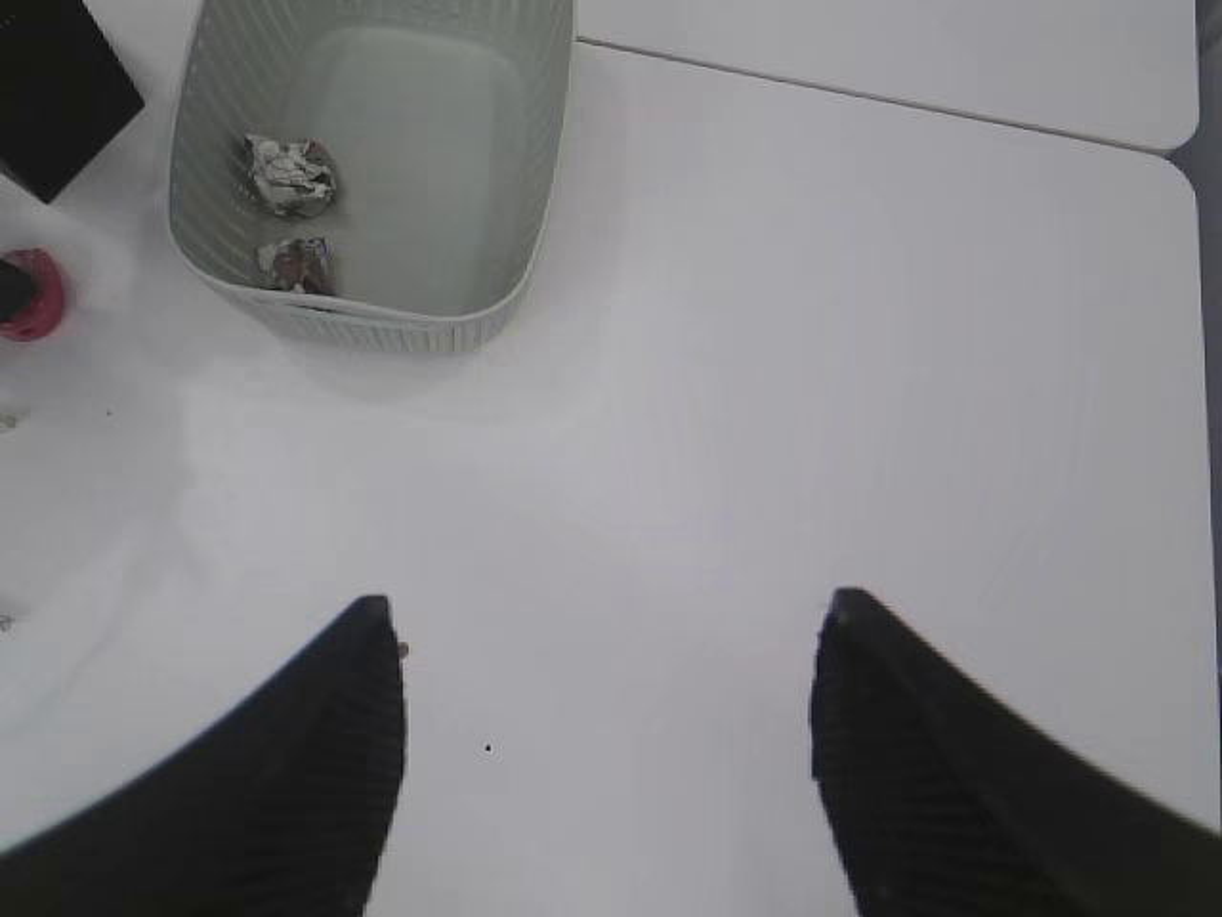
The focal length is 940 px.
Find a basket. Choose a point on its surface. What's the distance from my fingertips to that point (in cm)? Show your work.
Where the fingertips would meet: at (605, 618), depth ≈ 12.1 cm
Basket: at (365, 306), depth ≈ 36.9 cm
Ahead = object depth - fingertip depth = 36.9 - 12.1 = 24.8 cm
Right of the fingertips ≈ -9.7 cm
Down from the fingertips ≈ -7.1 cm
Total distance = √(ahead² + right² + down²) = √(24.8² + (-9.7)² + (-7.1)²) = 27.6 cm
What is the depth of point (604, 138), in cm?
51.0
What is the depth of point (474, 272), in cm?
48.0
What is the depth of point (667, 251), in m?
0.498
